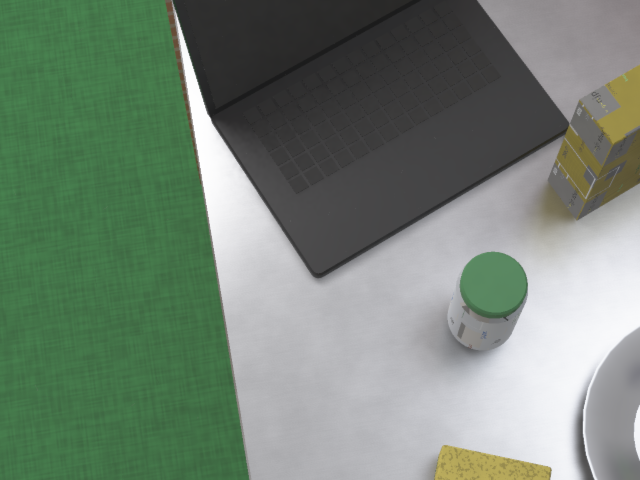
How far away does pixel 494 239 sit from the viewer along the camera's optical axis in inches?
59.32

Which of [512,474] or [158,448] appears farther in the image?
[158,448]

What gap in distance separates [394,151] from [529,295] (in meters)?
0.210

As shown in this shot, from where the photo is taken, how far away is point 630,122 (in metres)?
1.336

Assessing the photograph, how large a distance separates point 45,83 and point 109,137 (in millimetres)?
152

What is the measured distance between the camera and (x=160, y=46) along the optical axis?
8.066ft

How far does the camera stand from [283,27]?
1.497 meters

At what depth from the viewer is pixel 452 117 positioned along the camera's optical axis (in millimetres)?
1543

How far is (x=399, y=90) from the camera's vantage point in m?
1.553

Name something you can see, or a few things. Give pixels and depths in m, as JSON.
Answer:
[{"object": "jar", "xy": [487, 300], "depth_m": 1.357}]

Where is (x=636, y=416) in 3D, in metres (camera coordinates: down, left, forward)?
(0.178, -0.319, 1.437)

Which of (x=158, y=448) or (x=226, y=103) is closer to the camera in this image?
(x=226, y=103)

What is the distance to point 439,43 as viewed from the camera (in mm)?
1573

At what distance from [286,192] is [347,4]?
0.697 ft

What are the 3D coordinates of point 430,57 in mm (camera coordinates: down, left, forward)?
(-200, -121, 1567)

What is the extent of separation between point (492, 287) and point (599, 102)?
0.661 ft

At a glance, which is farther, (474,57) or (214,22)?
(474,57)

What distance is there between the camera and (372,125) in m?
1.539
